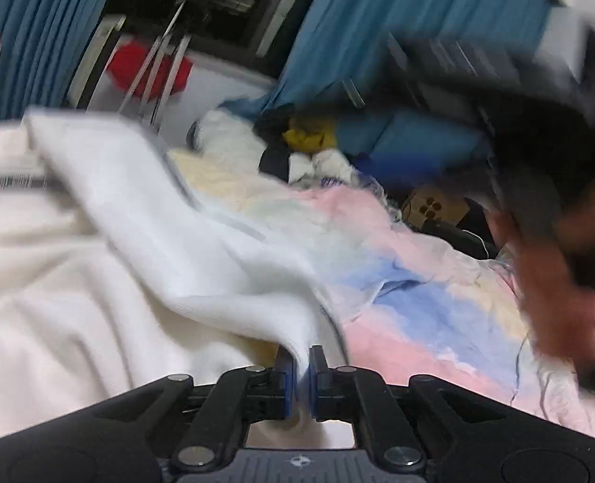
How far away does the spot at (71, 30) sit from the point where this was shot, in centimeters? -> 124.6 cm
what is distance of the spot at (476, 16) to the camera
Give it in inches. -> 63.8 in
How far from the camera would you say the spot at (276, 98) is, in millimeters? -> 1587 mm
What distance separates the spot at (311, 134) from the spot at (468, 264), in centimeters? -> 80.3 cm
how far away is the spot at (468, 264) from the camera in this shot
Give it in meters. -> 0.936 m
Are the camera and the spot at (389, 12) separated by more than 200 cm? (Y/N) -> N
